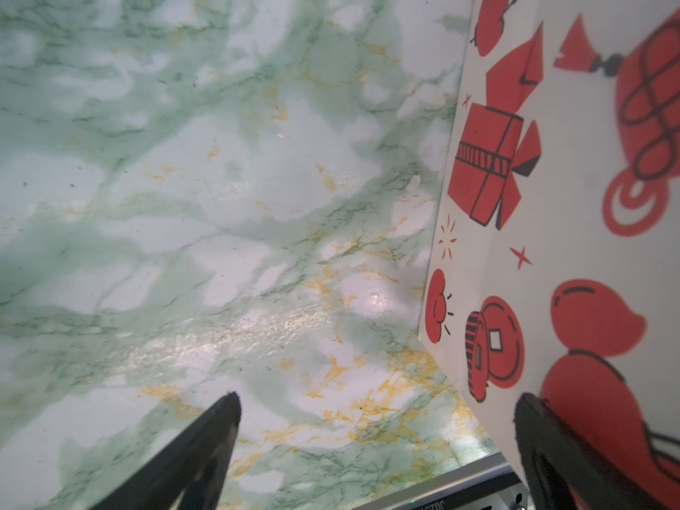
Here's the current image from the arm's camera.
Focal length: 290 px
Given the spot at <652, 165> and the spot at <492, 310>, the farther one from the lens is the spot at <492, 310>.
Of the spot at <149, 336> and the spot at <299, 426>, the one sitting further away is the spot at <299, 426>.
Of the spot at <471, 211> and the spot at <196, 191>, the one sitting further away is the spot at <196, 191>.
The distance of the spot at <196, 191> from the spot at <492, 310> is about 15 cm.
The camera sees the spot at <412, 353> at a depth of 20 cm.
